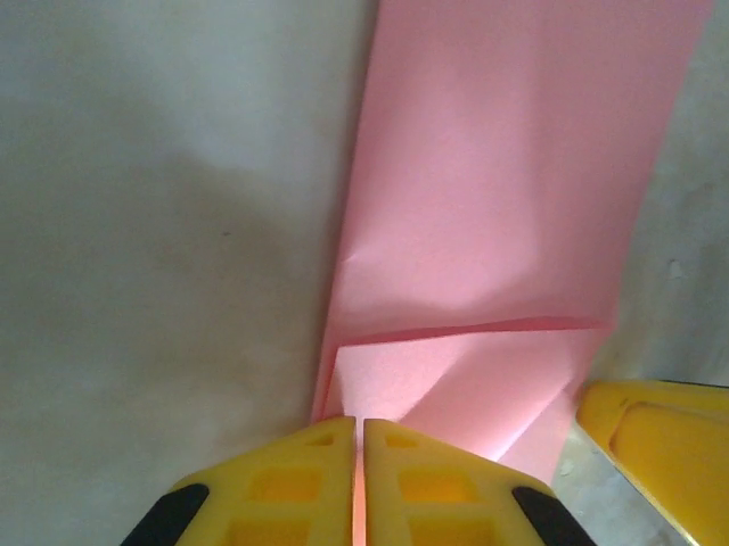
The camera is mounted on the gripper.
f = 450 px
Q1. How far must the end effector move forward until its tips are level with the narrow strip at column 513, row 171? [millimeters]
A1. 31

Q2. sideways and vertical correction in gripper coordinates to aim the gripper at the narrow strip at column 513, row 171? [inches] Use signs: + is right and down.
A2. (1.3, -1.9)

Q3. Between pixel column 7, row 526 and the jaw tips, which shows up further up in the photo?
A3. the jaw tips

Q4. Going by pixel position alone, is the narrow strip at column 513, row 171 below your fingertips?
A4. no

